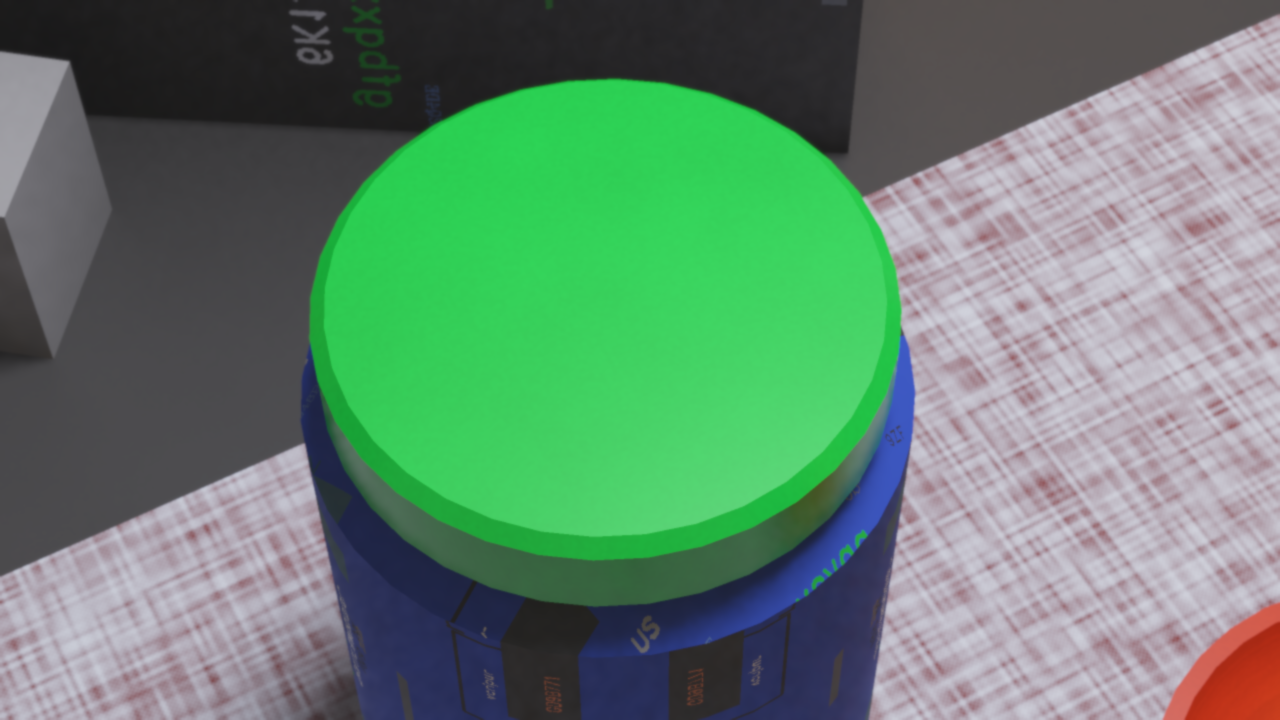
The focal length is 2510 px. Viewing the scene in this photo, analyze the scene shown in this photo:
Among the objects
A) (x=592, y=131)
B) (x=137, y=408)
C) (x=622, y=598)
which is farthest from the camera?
(x=137, y=408)

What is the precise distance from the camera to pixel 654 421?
301mm

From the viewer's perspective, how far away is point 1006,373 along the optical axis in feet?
1.460

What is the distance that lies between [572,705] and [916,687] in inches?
4.25

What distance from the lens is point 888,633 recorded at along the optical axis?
0.416 metres

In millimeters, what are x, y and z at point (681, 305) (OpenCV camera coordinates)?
(5, -7, 311)

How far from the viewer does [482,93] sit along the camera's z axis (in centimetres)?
46.8

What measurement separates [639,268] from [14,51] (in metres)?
0.198

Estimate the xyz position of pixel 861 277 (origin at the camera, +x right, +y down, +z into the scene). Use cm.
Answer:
(2.8, -1.0, 31.3)

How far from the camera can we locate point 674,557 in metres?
0.294

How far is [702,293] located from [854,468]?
2.9 cm

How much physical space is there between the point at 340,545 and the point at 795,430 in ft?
0.205

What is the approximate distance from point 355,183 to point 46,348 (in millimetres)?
66

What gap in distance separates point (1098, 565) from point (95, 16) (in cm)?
20.5

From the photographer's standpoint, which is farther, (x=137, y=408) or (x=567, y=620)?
(x=137, y=408)

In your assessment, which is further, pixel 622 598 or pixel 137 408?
pixel 137 408

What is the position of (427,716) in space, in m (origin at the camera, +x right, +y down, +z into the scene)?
(-0.029, 0.048, 0.337)

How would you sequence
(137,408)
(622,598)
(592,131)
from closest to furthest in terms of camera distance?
1. (622,598)
2. (592,131)
3. (137,408)

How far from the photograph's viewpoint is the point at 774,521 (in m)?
0.297

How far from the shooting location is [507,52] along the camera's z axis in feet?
1.503

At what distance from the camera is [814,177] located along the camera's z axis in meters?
0.322

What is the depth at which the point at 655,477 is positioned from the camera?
0.297 metres

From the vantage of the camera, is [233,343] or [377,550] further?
[233,343]
